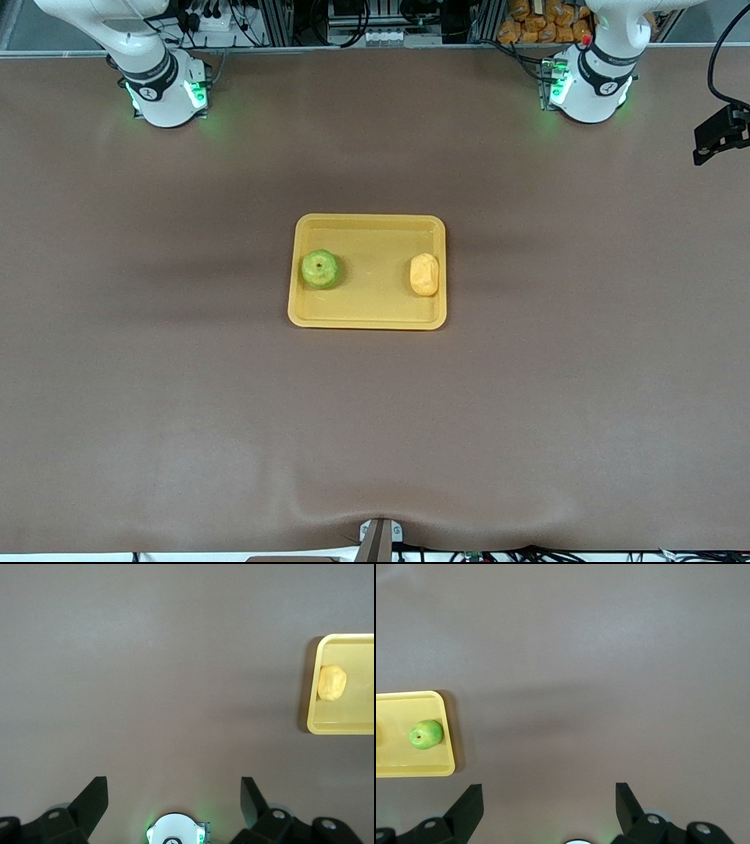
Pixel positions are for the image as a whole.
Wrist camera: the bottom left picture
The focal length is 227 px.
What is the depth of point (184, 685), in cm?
61.4
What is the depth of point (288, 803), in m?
0.69
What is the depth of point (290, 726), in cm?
63.1
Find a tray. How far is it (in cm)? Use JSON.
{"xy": [338, 728], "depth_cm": 61.6}
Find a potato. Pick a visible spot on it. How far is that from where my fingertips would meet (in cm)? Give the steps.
Where the fingertips would meet: at (174, 791), depth ~ 16.4 cm
Potato: at (333, 681), depth ~ 56.4 cm
Ahead = object depth - fingertip depth = 56.4 - 16.4 = 40.0 cm
Right of the fingertips ~ 37.2 cm
Down from the fingertips ~ -12.4 cm
Straight-line distance = sqrt(ahead**2 + right**2 + down**2) = sqrt(40.0**2 + 37.2**2 + (-12.4)**2) = 56.0 cm
